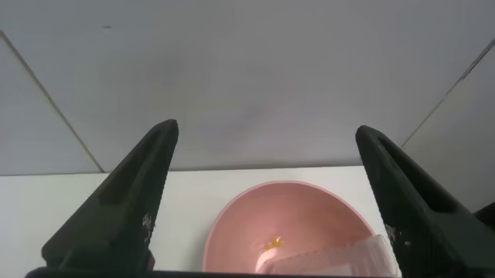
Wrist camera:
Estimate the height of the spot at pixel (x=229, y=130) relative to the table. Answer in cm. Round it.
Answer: 8
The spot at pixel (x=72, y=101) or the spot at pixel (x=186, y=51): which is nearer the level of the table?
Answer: spot at pixel (x=72, y=101)
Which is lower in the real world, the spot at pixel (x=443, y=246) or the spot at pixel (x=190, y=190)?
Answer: spot at pixel (x=190, y=190)
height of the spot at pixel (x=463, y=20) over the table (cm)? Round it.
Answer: 20
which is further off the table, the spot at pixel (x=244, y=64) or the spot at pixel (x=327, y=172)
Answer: spot at pixel (x=244, y=64)
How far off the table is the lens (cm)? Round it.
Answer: 29
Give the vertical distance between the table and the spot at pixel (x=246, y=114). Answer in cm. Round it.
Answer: 10
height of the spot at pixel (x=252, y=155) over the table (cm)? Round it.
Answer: 3
